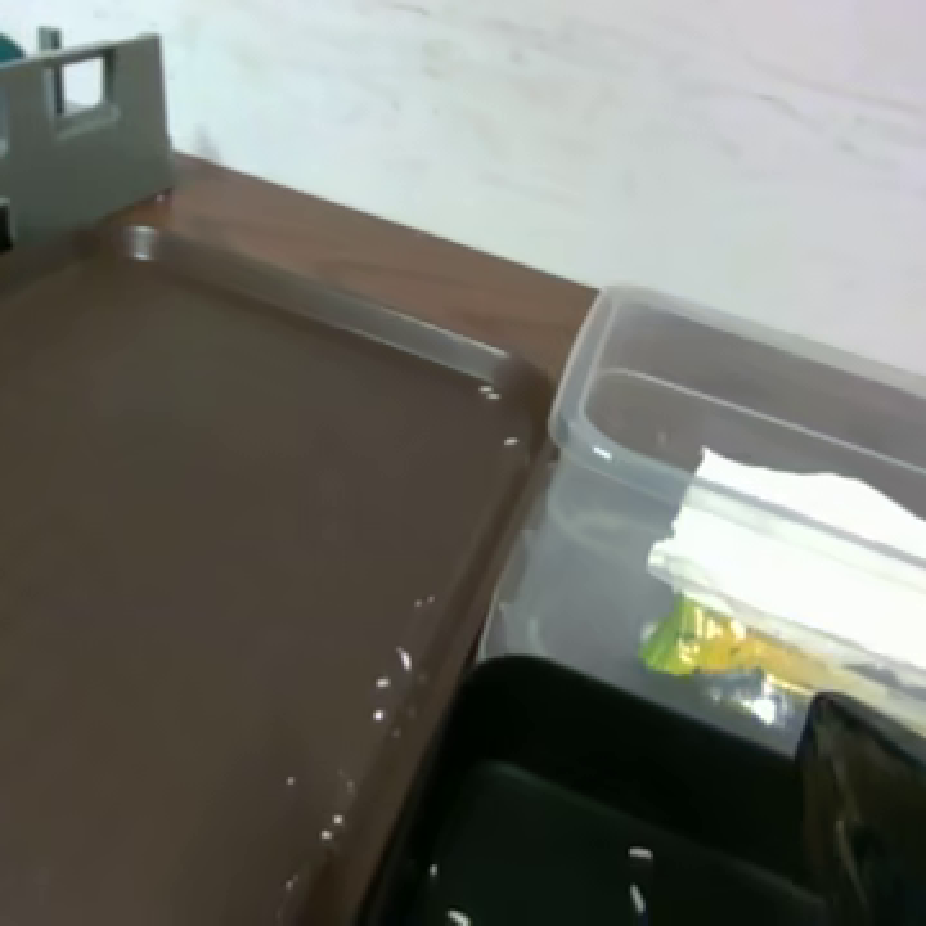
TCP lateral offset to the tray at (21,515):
13.1 centimeters to the left
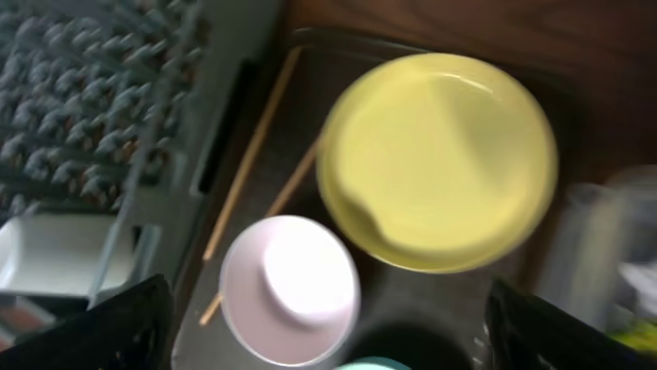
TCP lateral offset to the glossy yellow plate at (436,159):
9.7 centimeters to the right
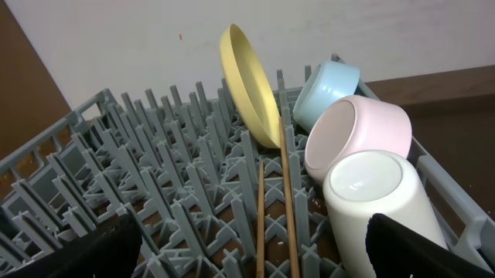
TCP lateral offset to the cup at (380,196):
7.3 centimeters to the right
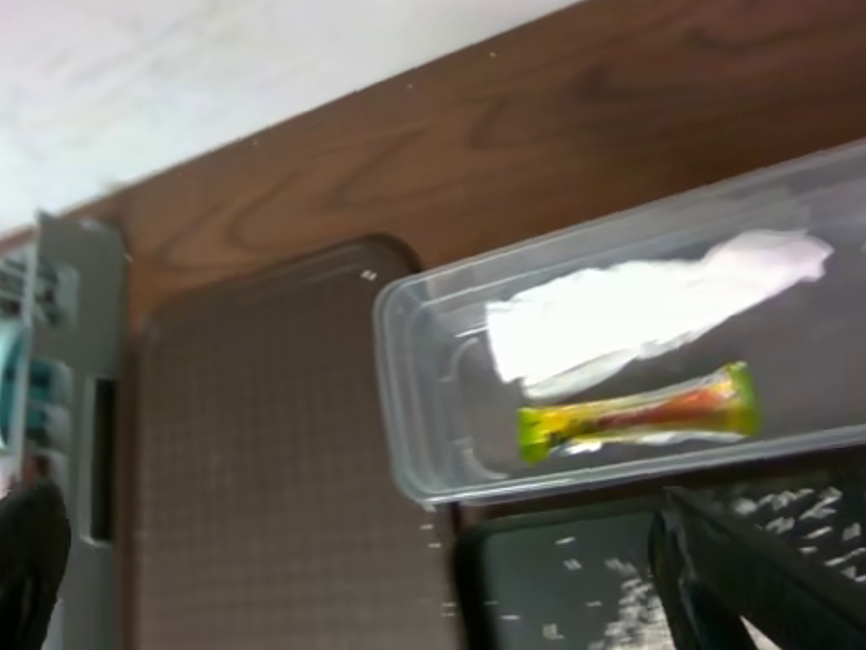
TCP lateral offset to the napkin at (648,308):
18.0 centimeters to the right
